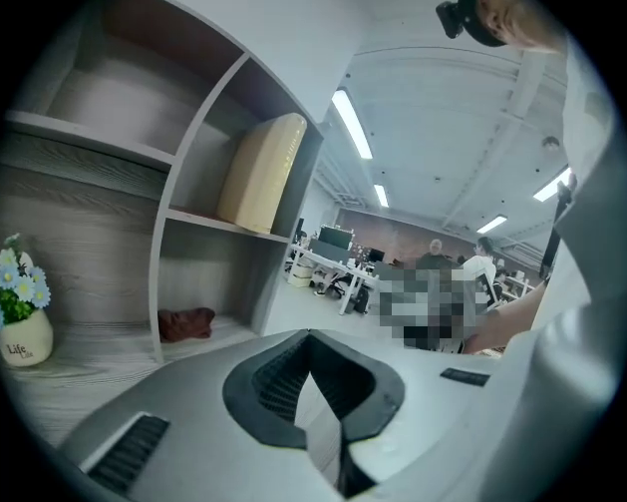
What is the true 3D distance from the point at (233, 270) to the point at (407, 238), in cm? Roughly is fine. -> 509 centimetres
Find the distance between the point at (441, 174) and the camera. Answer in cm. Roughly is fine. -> 212 centimetres
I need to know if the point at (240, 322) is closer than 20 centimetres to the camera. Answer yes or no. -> No
